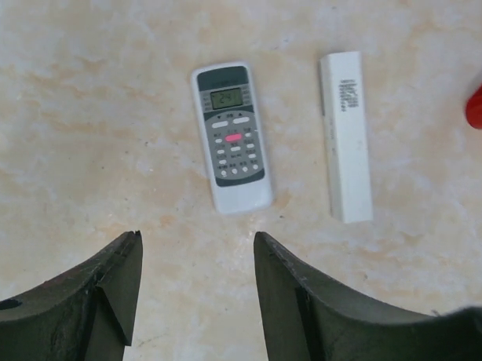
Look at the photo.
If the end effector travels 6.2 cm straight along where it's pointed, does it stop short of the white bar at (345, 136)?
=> yes
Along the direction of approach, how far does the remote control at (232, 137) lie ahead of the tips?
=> Still 14.9 cm.
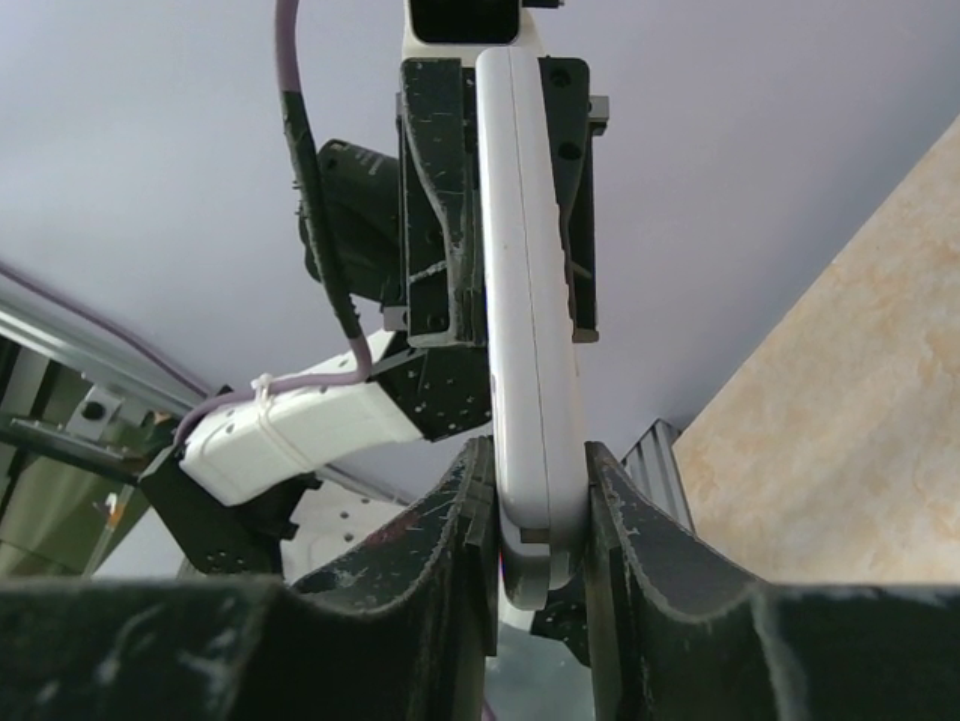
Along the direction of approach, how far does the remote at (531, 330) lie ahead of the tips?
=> Still 0.6 cm.
